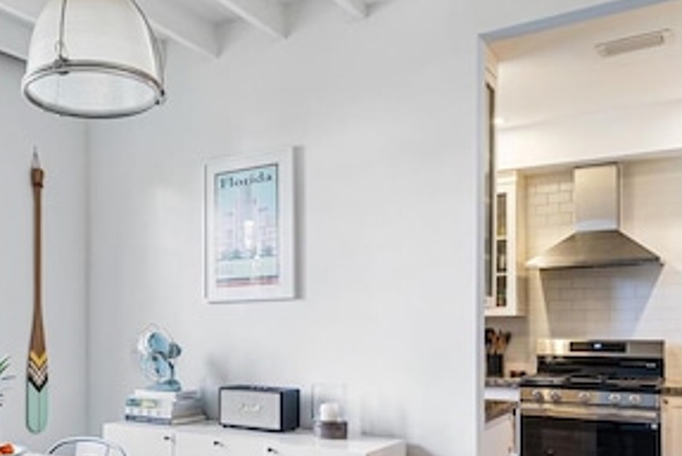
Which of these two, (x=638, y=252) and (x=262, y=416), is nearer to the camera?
(x=262, y=416)

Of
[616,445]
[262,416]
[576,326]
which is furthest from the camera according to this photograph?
[576,326]

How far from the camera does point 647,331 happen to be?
17.0ft

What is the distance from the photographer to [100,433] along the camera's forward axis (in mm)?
3825

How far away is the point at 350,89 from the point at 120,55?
174 centimetres

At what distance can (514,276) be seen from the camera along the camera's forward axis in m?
5.43

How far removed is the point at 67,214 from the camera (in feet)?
12.8

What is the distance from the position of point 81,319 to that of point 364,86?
6.56 feet

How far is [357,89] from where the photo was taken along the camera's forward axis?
3382mm

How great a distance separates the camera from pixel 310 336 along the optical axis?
334 cm

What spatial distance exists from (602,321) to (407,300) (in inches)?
106

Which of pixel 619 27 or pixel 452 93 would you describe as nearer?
pixel 452 93

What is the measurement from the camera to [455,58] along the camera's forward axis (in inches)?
126

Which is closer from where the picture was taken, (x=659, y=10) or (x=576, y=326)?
(x=659, y=10)

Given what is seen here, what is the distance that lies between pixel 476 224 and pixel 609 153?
97.6 inches

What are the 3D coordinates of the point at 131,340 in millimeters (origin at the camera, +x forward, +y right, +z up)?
(3788, -1155, -619)

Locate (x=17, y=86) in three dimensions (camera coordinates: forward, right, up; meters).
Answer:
(3.65, -1.68, 0.73)

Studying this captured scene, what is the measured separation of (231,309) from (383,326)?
815mm

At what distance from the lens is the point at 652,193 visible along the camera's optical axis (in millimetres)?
5313

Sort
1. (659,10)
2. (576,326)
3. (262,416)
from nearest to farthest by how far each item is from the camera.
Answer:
(262,416) < (659,10) < (576,326)

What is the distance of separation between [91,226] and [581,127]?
333 cm

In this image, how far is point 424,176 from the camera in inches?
125

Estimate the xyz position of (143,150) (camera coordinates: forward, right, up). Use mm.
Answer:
(3905, -1088, 416)
